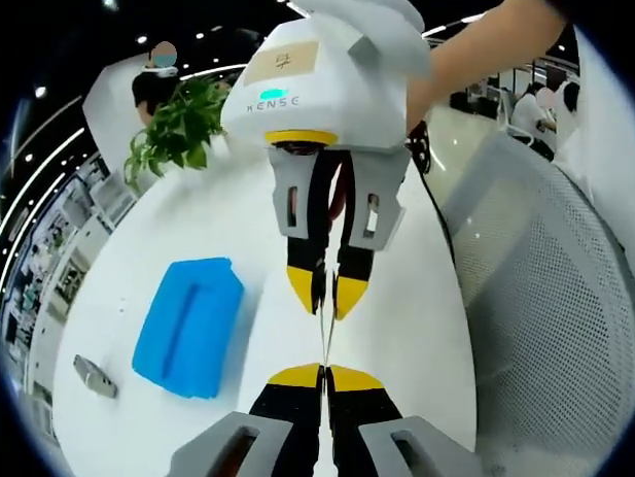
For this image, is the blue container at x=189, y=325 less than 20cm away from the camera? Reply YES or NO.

NO

